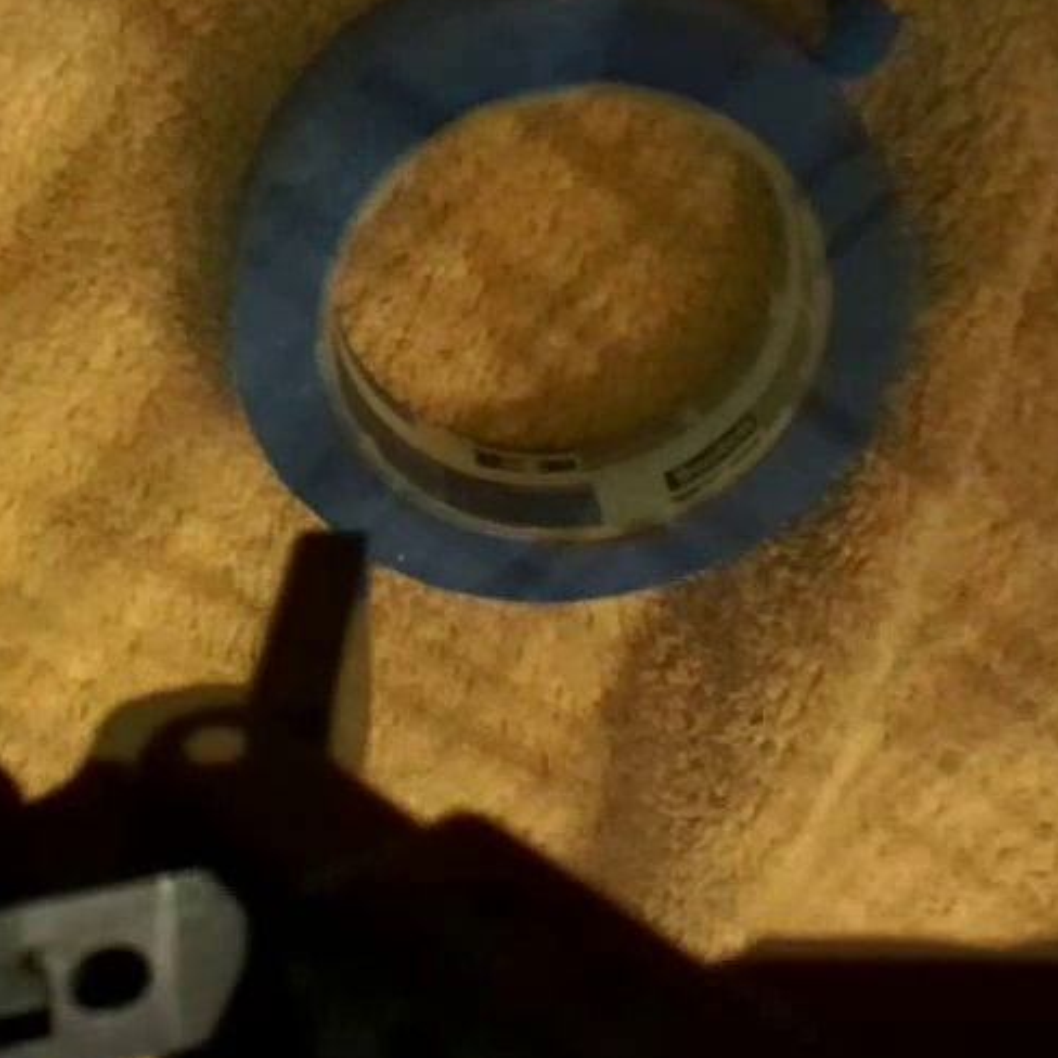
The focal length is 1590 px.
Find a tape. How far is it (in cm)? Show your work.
Pixel: (512, 525)
Opposite edges: (242, 221), (905, 331)
Size in the image = sqrt((905 - 242)^2 + (331 - 221)^2) = 672 px
Real size: about 10.8 cm
Depth = focal length * real size / size in the image = 1590 * 10.8 / 672 = 25.6 cm
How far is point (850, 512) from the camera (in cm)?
30.3
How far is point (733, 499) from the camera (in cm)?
27.9
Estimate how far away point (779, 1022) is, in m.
0.080
